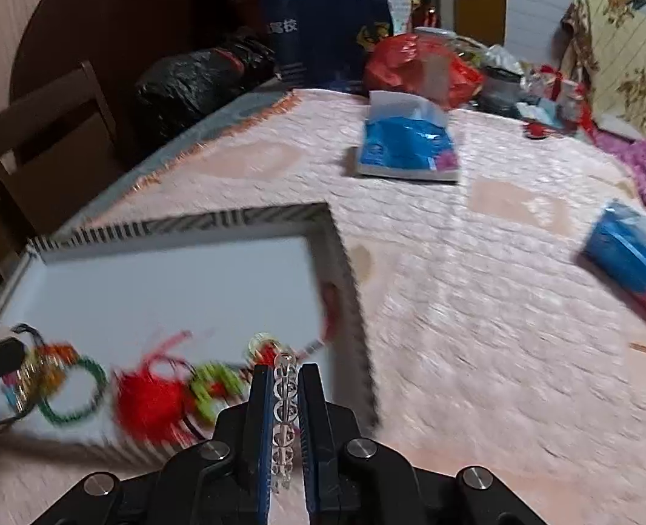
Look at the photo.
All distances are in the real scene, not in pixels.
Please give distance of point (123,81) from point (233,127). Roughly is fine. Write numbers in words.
Five hundred millimetres
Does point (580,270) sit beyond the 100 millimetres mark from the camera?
Yes
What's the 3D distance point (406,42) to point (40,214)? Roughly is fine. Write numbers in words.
Eight hundred eleven millimetres
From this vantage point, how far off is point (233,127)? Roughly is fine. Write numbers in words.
Six hundred twelve millimetres
